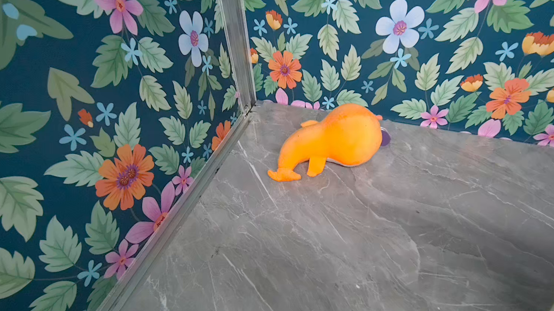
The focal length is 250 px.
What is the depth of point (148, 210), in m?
0.45
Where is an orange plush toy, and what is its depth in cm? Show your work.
Position in the image: (342, 139)
Endpoints: (280, 153), (380, 127)
Size in the image = sqrt((380 - 280)^2 + (153 - 127)^2) = 103 px
Physical size: about 18.9 cm
Depth = focal length * physical size / size in the image = 250 * 18.9 / 103 = 45.9 cm
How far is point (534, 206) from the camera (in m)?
0.43
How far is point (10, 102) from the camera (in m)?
0.25
